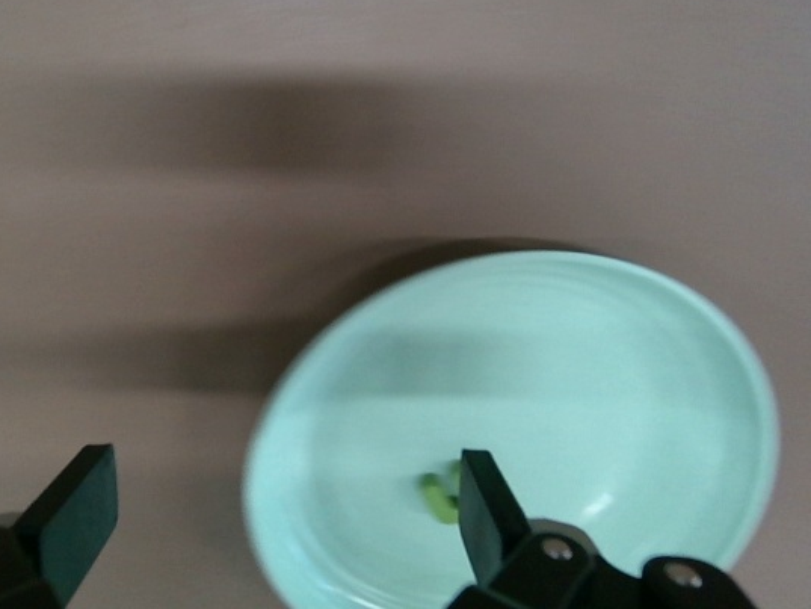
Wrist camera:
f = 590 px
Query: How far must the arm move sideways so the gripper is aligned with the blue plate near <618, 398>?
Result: Right: 12.7 centimetres.
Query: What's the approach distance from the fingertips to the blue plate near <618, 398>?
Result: 6.8 centimetres.
